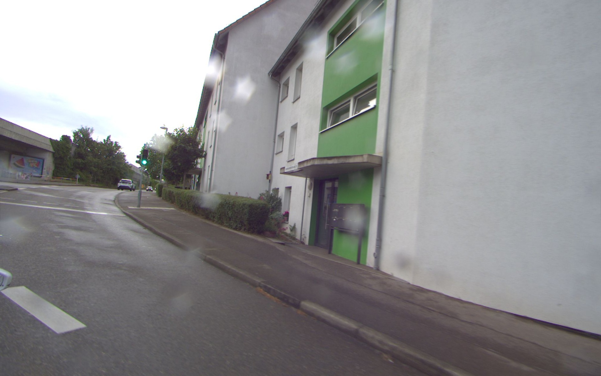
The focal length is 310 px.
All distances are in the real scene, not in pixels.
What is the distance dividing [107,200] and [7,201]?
8.84m

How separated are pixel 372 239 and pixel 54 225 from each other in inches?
334

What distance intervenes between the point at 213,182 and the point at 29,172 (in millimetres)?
45386

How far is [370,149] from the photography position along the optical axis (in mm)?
8243

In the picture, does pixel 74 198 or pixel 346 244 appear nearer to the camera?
pixel 346 244

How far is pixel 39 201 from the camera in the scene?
13.4m

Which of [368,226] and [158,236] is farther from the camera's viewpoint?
[158,236]

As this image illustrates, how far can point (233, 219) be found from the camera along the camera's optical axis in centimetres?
1139

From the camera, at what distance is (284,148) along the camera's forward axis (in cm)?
1521

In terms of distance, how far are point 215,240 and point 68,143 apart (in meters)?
56.2

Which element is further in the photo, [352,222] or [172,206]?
[172,206]

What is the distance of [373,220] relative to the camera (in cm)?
776

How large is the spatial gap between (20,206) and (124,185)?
34.6 meters

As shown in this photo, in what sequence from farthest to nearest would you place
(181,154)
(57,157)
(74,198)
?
(57,157)
(181,154)
(74,198)

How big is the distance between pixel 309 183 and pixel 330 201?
3.64ft

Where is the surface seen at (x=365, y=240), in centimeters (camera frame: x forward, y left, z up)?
(799, -163, -108)

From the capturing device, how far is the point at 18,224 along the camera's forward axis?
7.57 metres

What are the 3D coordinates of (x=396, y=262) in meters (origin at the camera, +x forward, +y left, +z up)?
(6.81, -2.08, -1.41)

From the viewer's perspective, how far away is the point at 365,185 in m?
8.22

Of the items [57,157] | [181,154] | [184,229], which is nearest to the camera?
[184,229]

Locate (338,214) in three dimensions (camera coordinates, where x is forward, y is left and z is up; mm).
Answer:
(8980, -1078, -509)

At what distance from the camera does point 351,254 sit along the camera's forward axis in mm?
8537

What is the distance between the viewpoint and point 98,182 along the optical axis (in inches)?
2616
